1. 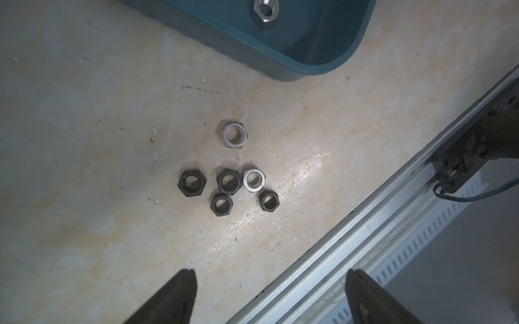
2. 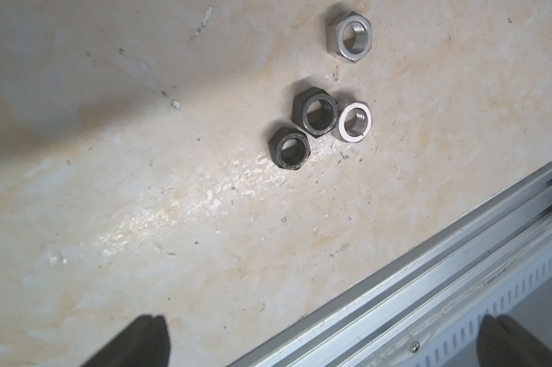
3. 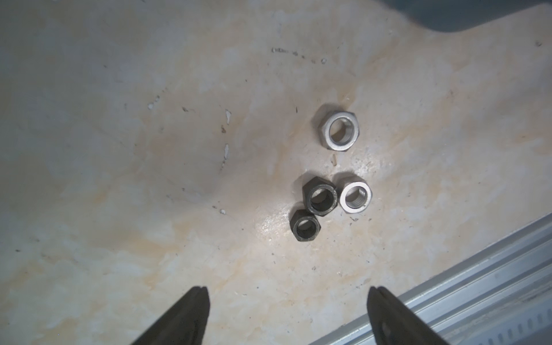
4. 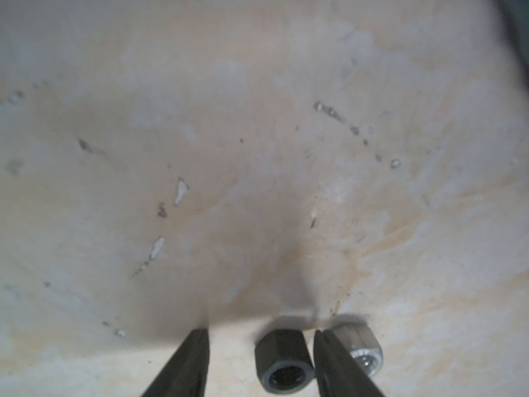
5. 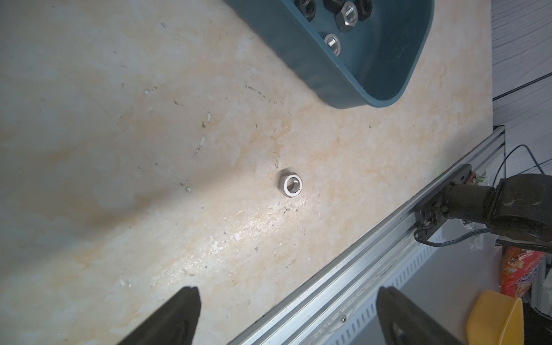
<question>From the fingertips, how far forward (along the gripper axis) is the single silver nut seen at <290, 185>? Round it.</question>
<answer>Estimated 5 inches.</answer>
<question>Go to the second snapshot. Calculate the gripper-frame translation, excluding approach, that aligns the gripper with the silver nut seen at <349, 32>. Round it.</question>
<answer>I'd say 1 inch to the right and 2 inches up.</answer>
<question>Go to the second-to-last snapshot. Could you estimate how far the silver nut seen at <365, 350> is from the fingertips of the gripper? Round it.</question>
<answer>About 2 inches from the silver nut seen at <365, 350>.</answer>
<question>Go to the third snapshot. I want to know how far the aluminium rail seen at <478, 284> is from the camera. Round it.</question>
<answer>Approximately 8 inches.</answer>
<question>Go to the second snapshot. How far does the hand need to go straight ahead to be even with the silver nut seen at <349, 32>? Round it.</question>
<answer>It's 5 inches.</answer>
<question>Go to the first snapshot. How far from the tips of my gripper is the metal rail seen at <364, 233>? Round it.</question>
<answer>Roughly 8 inches.</answer>
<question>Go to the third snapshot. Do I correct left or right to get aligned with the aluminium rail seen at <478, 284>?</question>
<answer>Looks like right.</answer>
